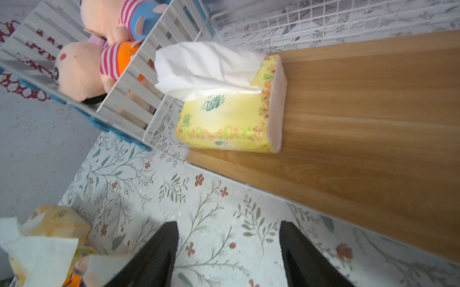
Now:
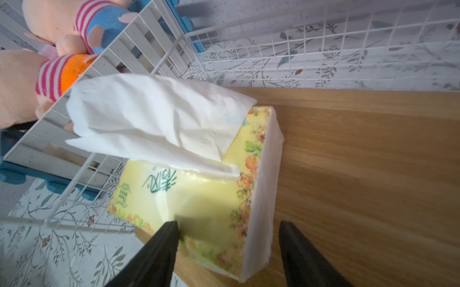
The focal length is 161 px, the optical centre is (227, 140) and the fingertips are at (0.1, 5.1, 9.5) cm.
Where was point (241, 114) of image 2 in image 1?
[259, 61]
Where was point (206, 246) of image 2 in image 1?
[245, 127]
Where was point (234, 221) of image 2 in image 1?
[261, 112]
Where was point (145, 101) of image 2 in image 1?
[199, 58]
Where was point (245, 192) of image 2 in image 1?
[265, 98]
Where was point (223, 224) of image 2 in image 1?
[255, 114]
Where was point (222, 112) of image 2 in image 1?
[248, 60]
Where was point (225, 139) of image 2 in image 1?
[251, 74]
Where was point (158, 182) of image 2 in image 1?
[213, 103]
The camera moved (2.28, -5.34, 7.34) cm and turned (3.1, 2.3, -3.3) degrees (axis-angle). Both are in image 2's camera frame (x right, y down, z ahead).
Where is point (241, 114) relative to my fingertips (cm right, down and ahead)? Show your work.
Same point in image 1: (259, 61)
Lens distortion: small, but non-square pixels can throw off triangulation
Depth ~ 10.8 cm
Right of the camera = (x - centre x) * depth / focal length = (241 - 227) * 10.8 / 161 = 0.9 cm
Down from the camera = (y - centre y) * depth / focal length = (114 - 140) * 10.8 / 161 = -1.7 cm
Offset = (right, down, depth) - fingertips = (0.9, -1.7, 10.8) - (0.1, 5.1, 9.5) = (0.8, -6.8, 1.3) cm
If I closed now, would that point be between the fingertips? no
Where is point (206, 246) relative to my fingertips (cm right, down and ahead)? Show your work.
Same point in image 1: (245, 127)
Lens distortion: small
Without the rotation = (245, 127) rotated by (-3.1, -2.3, 3.3) degrees = (239, 137)
Shift in y = 137 - 246 = -109 px
Pixels from centre = 137 - 140 = -3 px
Depth = (focal length * move down - pixels from centre * move ahead) / shift = (161 * (-5.34) - (-3) * 7.34) / (-109) = (-859.74 - (-22.02)) / (-109) = -837.72 / (-109) = 7.7 cm
Right of the camera ~ -1.0 cm
Down from the camera ~ 4.7 cm
Offset = (right, down, depth) - fingertips = (-1.0, 4.7, 7.7) - (0.1, 5.1, 9.5) = (-1.1, -0.4, -1.8) cm
If I closed now, would that point be between the fingertips? maybe
